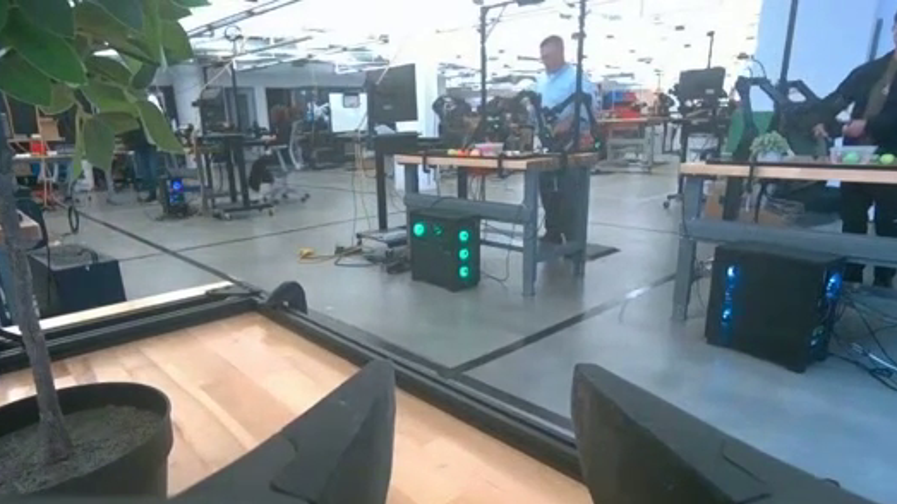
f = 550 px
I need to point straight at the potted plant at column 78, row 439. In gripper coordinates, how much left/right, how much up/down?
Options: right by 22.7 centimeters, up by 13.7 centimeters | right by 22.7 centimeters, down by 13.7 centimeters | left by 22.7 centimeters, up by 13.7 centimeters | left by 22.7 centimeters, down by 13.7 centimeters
left by 22.7 centimeters, down by 13.7 centimeters
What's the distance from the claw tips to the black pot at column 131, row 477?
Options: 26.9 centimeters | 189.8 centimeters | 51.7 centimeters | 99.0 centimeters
26.9 centimeters
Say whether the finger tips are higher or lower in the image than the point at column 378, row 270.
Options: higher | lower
lower
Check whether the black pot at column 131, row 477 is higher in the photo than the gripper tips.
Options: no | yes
no
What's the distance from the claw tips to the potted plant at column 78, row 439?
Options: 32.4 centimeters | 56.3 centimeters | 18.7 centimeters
32.4 centimeters
